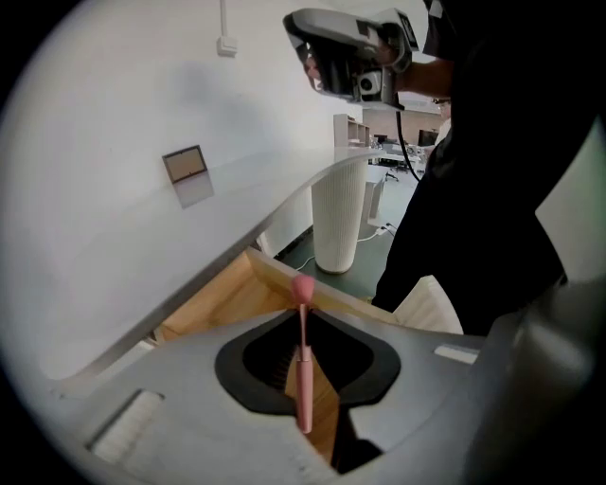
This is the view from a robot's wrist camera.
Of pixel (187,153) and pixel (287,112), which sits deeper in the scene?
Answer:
Pixel (287,112) is the more distant one.
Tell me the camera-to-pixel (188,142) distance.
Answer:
Somewhere near 41.4 centimeters.
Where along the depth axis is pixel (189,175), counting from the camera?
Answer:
Estimated at 46.0 centimeters.
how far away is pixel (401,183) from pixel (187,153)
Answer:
Best guess: 359.8 centimeters.
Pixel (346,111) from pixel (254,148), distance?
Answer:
Somewhere around 123.5 centimeters.
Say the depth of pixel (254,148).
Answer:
I'd say 64.7 centimeters.
